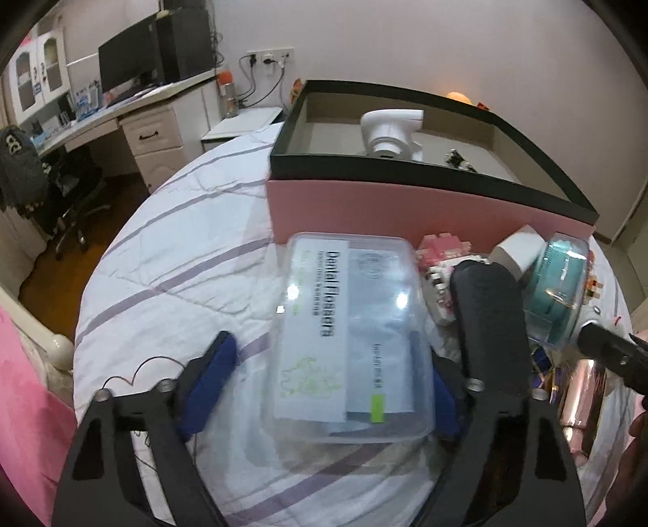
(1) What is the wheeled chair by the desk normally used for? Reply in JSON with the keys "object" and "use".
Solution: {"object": "wheeled chair", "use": "sitting at a desk"}
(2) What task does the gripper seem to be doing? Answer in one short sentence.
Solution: It seems to be picking up or placing a clear plastic case beside an open box, perhaps to sort the small items.
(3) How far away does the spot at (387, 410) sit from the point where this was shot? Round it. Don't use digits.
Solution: Three inches.
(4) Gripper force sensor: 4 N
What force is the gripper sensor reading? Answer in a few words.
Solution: 4 N
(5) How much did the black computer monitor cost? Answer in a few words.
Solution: Can't tell from the photo.
